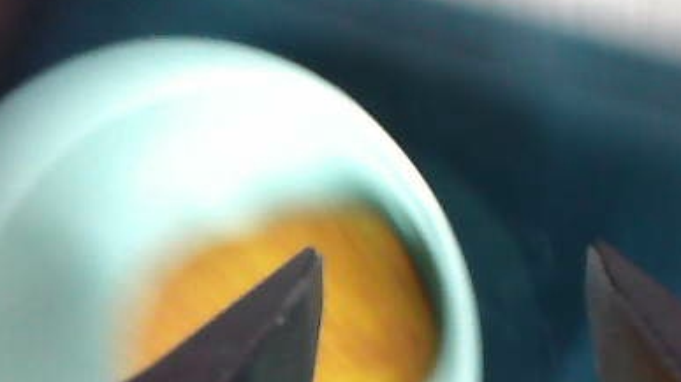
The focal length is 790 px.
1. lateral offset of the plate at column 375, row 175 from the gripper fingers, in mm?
left: 20 mm
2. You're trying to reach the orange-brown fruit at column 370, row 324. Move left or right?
left
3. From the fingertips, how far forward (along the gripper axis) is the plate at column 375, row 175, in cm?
7.3 cm
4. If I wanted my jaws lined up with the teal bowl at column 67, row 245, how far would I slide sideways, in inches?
left: 3.7 in
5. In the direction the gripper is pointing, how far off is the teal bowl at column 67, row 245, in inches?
2.5 in
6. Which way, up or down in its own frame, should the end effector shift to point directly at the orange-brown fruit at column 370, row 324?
down
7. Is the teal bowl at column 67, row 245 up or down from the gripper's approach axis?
down
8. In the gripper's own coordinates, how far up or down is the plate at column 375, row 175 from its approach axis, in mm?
down: 21 mm
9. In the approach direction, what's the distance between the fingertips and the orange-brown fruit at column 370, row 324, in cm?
4.9 cm
